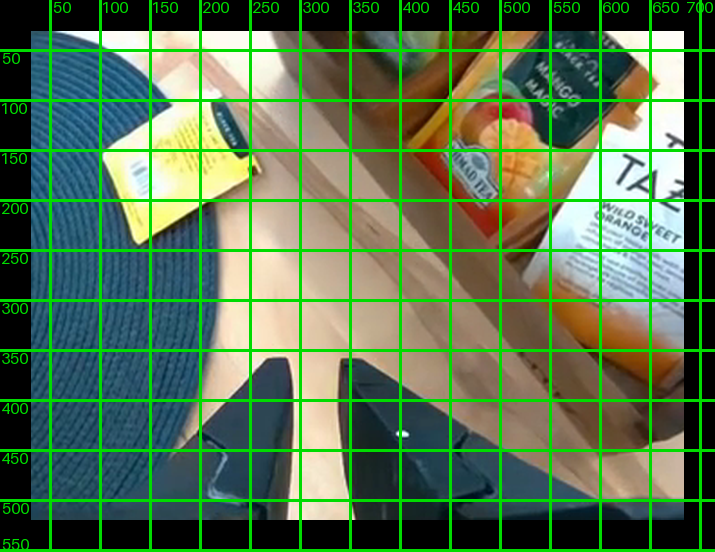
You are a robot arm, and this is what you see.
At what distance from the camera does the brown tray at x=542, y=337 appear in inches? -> 8.5
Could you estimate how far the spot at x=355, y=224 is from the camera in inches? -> 11.3
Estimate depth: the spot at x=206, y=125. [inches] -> 12.0
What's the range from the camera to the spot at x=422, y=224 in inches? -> 10.6
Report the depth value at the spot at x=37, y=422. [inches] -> 10.7
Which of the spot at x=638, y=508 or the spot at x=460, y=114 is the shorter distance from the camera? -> spot at x=638, y=508
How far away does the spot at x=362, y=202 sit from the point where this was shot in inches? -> 11.4
